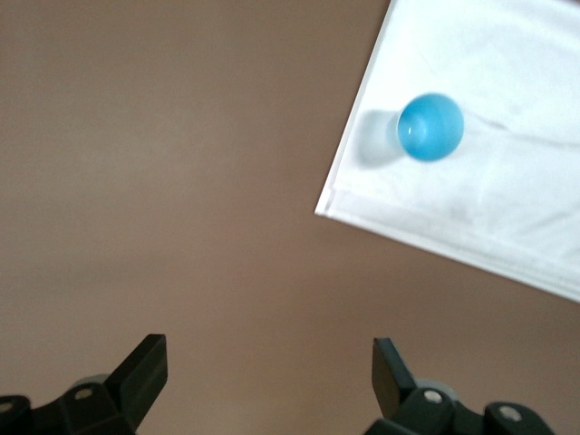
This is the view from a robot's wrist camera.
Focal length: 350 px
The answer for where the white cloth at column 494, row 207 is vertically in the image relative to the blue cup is down.
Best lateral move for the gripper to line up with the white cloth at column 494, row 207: right.
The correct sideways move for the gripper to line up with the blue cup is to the right.
